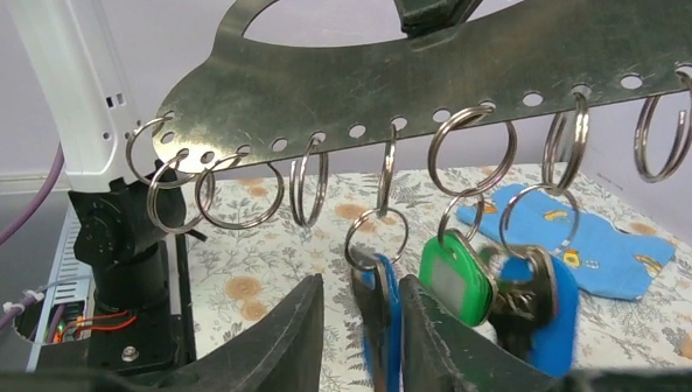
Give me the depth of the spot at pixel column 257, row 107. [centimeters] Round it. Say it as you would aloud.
Thirteen centimetres.
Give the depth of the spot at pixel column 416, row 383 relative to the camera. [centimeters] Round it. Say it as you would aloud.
Nine centimetres.
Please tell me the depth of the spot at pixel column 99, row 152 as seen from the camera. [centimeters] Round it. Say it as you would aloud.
Forty centimetres.
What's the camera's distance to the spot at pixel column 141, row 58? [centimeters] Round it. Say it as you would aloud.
Seventy centimetres.
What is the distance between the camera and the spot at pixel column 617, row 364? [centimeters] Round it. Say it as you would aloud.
Fifty centimetres.
